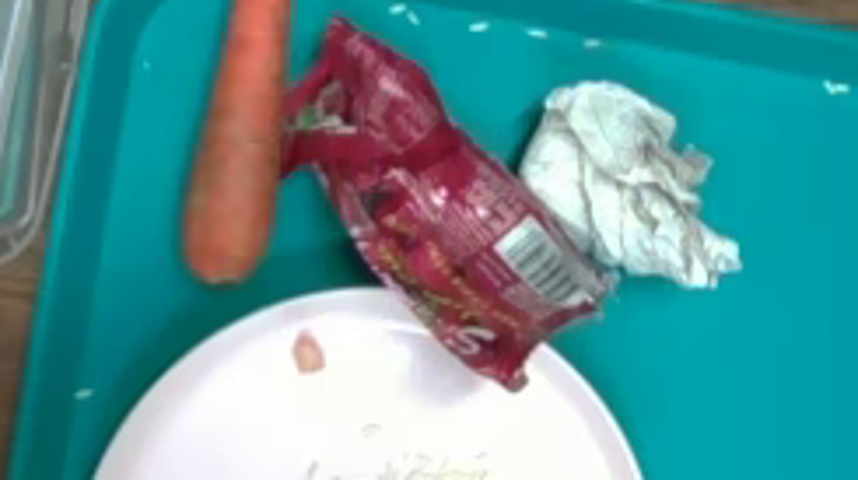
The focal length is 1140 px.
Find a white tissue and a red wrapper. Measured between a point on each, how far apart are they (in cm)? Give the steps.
White tissue: at (607, 173), depth ≈ 36.4 cm
Red wrapper: at (460, 236), depth ≈ 37.5 cm
Difference across the image ≈ 5.1 cm
Depth difference = 37.5 − 36.4 = 1.1 cm
Total distance = √(difference across the image² + depth difference²) = √(5.1² + 1.1²) = 5.2 cm
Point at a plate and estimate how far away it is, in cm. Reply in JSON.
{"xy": [250, 429], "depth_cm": 37.5}
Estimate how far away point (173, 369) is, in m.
0.354
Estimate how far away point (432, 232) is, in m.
0.373
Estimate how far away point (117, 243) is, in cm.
37.5
